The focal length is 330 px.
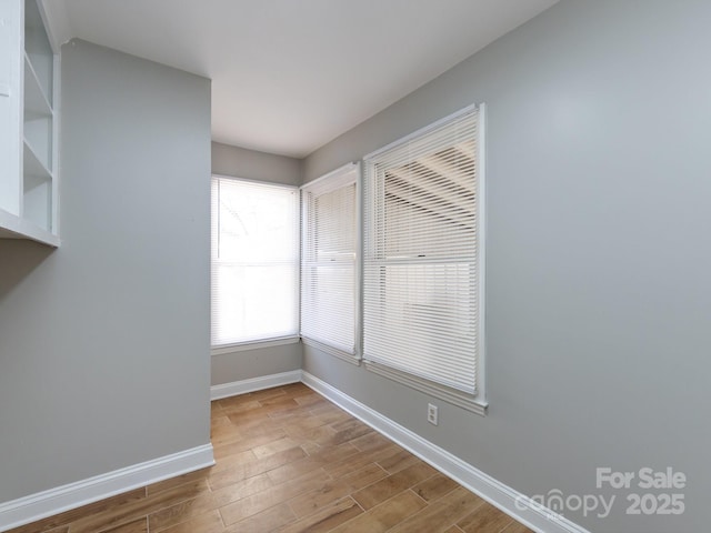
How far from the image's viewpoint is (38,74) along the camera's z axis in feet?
5.43

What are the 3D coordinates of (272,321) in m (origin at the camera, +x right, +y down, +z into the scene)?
(-0.92, 0.61, 3.68)

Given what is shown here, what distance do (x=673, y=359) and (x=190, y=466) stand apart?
8.66ft

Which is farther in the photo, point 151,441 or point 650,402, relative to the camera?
point 151,441

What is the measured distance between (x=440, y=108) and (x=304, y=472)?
2537mm

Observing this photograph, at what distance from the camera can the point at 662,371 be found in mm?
1305

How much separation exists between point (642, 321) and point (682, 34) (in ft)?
3.66

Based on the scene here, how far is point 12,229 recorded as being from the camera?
1076 millimetres

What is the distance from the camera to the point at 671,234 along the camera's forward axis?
1.29 m

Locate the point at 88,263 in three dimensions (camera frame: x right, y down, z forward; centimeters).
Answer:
(-153, -2, 190)

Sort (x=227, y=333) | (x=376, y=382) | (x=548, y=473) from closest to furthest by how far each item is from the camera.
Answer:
(x=548, y=473), (x=376, y=382), (x=227, y=333)

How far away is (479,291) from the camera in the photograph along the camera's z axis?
1.94 meters

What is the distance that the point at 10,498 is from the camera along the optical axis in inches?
67.6

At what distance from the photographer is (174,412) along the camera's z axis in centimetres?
214

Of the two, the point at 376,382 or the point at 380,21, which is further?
the point at 376,382

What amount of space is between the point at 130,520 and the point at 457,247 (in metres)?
2.35

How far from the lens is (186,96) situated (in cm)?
220

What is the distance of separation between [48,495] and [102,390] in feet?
1.84

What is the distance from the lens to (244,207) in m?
3.52

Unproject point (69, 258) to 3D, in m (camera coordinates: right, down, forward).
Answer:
(-1.60, -0.05, 1.85)

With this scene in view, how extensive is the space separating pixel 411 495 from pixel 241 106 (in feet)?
9.80

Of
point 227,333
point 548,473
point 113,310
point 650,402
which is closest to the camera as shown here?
point 650,402
